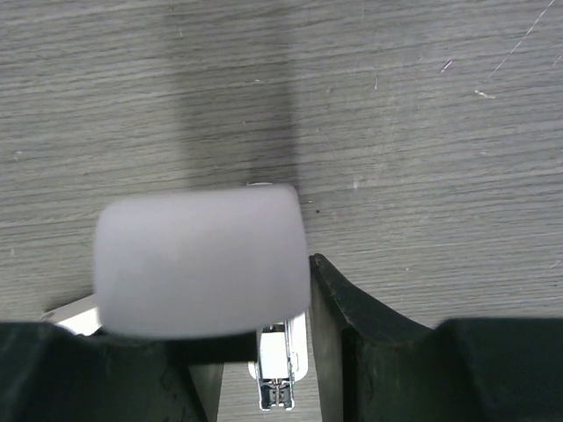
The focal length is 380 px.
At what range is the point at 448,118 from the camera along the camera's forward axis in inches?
5.71

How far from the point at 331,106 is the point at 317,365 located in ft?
0.30

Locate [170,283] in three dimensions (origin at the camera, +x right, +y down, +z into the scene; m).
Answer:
(-0.021, 0.014, 0.071)

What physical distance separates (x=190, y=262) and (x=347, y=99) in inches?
3.80

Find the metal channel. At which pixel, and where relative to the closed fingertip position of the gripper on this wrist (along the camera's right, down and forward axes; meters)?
(277, 365), offset (0.003, 0.048, 0.017)

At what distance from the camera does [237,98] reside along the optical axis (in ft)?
0.47

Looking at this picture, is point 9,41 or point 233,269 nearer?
point 233,269

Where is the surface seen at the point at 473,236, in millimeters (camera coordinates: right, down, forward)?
(84, 11, 166)

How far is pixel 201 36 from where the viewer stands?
0.13 metres

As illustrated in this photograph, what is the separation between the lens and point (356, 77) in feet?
0.46

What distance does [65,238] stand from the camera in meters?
0.17

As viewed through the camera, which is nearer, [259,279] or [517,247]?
[259,279]

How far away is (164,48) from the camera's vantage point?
0.442ft

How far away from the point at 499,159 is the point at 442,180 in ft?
0.08

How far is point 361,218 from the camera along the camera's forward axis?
0.532 feet

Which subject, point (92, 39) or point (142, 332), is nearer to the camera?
point (142, 332)

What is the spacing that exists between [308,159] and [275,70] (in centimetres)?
3.6

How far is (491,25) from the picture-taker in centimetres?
13.2
